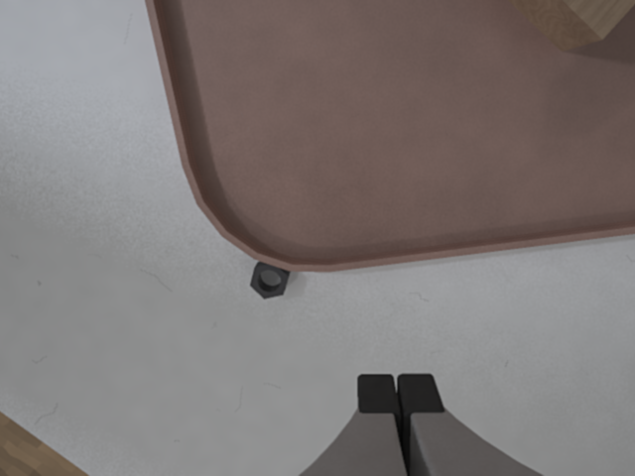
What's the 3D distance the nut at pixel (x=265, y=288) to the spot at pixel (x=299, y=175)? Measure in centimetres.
5.5 centimetres

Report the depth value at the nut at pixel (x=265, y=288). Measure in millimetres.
219 millimetres

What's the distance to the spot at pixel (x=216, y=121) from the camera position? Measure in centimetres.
20.3 centimetres

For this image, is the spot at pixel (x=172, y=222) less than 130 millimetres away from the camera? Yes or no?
No

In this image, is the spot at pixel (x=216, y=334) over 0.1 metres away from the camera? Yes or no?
Yes

